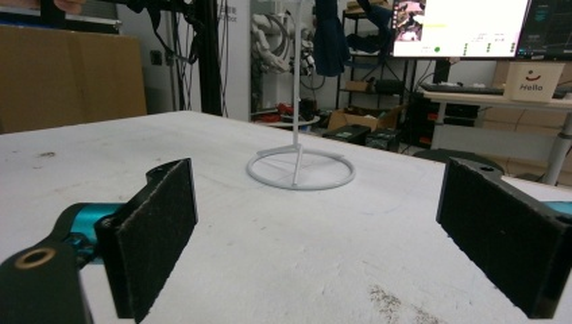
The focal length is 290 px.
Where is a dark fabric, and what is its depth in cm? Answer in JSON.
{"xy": [331, 43], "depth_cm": 26.2}
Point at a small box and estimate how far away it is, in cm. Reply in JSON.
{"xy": [533, 77], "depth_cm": 111.3}
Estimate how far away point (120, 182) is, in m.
0.322
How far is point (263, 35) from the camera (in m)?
2.792
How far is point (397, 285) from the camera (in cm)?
18.6
